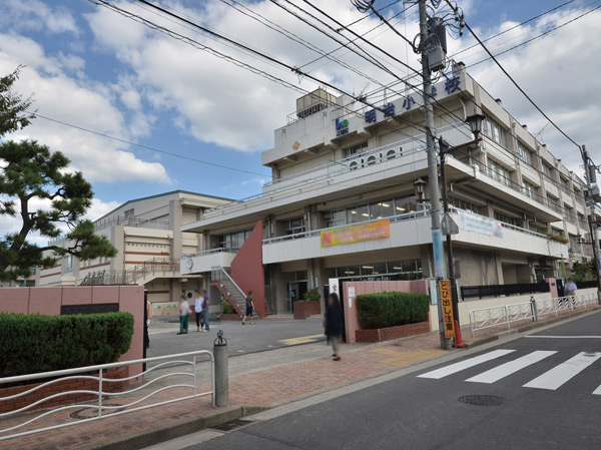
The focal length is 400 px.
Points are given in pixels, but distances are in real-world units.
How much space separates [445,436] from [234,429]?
2776 millimetres

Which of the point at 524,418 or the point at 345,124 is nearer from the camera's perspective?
the point at 524,418

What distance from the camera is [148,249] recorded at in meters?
43.4

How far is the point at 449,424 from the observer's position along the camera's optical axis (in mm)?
5211

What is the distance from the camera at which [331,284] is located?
1379 cm

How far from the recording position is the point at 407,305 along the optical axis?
14.1 m

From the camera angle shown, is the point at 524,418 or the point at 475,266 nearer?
the point at 524,418

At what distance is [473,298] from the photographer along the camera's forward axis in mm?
18781

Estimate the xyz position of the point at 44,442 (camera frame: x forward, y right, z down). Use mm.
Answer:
(4812, -3081, 2617)

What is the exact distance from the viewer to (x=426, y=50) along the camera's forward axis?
1238cm

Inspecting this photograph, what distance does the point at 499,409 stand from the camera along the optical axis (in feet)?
18.9

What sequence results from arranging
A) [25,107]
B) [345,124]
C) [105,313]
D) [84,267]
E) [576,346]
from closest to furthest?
1. [105,313]
2. [576,346]
3. [25,107]
4. [345,124]
5. [84,267]

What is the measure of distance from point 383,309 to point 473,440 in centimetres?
844

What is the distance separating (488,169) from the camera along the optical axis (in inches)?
1080

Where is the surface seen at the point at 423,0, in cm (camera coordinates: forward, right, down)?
(1227, 377, -689)

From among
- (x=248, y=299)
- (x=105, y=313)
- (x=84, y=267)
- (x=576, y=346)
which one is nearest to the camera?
(x=105, y=313)

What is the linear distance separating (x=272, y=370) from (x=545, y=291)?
22.4 meters

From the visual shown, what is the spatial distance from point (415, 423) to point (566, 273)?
47.7m

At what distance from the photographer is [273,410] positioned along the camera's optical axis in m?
6.37

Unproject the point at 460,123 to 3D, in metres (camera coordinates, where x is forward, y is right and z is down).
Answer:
(26.05, 10.41, -6.59)

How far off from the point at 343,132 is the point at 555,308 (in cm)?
1920

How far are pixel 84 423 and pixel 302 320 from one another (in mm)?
18255

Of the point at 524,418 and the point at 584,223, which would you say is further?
the point at 584,223
